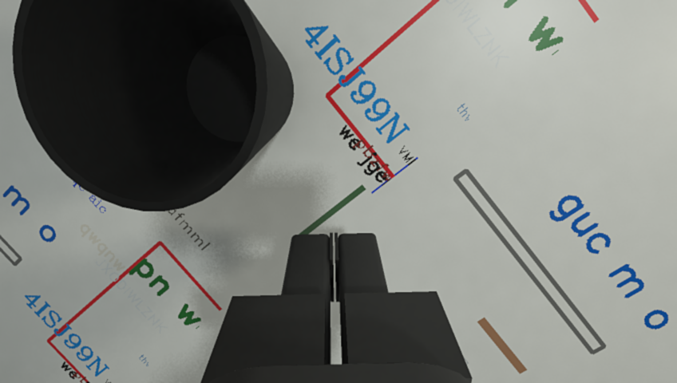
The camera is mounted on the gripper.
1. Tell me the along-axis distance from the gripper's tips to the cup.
1.7 inches.
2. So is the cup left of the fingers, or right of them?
Left.
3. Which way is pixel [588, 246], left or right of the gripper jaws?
Right.
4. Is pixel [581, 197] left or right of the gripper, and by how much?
4.4 inches to the right.
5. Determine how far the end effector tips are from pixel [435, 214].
2.5 inches.
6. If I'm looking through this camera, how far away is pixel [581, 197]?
6.7 inches.
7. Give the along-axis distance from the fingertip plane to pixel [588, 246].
1.1 inches.
